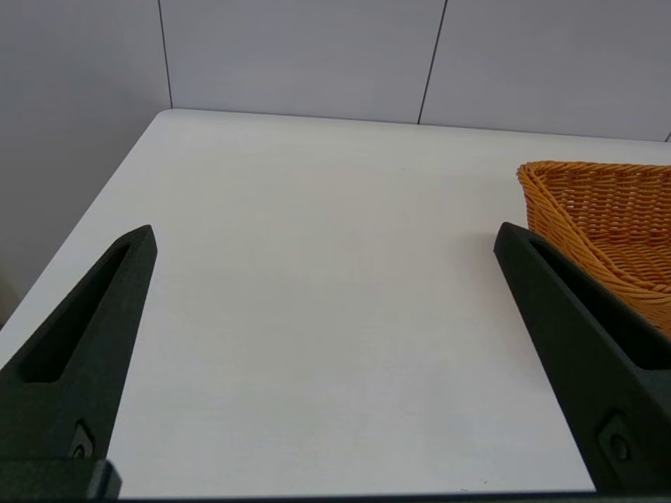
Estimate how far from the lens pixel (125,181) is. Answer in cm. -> The camera is 53.6 centimeters from pixel (125,181).
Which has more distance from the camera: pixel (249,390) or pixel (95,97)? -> Pixel (95,97) is deeper.
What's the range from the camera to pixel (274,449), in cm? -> Around 30.1 centimeters.
